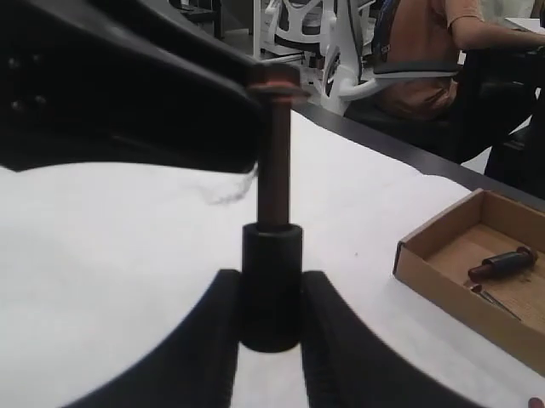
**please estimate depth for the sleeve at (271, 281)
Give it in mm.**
109 mm

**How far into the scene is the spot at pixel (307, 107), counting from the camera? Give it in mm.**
788 mm

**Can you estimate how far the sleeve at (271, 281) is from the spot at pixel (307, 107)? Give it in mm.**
703 mm

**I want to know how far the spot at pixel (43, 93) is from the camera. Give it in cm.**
11 cm

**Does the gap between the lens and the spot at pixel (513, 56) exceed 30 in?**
yes

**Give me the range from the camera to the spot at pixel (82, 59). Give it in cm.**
11 cm

